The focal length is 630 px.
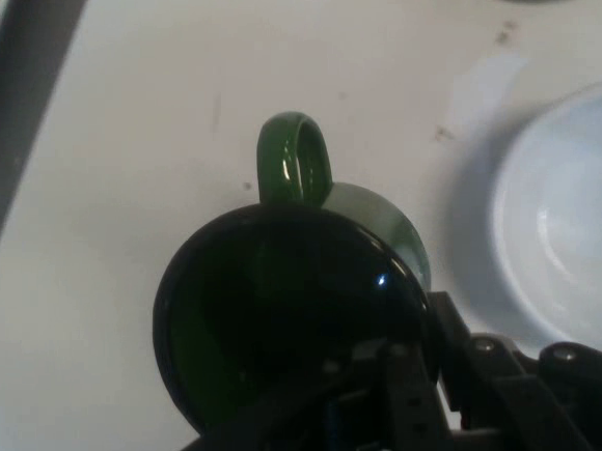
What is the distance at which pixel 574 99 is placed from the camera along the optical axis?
31.3 cm

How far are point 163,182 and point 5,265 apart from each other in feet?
0.448

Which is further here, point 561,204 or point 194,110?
point 194,110

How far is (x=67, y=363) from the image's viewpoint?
45.4cm

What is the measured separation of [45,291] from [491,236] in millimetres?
314

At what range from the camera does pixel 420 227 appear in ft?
1.283

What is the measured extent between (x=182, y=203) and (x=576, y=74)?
0.856 feet

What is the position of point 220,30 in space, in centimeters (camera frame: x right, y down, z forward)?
(-5.4, -13.1, 42.3)

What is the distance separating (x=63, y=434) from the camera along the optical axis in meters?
0.455

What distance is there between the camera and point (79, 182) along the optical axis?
1.474 feet

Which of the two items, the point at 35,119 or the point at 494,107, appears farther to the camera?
the point at 35,119

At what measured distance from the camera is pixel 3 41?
0.431 meters

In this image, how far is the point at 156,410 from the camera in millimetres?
438

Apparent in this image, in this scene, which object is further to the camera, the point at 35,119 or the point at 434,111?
the point at 35,119

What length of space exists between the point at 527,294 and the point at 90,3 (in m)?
0.346

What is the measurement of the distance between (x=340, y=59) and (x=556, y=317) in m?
0.205

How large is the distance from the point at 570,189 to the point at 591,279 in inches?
2.11

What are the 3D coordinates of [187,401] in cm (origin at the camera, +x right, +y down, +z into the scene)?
(-3.5, 5.5, 19.7)

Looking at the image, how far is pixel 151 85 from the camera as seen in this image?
43.6 cm

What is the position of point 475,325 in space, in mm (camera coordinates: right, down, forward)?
(106, 61, 384)

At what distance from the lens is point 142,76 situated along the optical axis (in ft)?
1.435
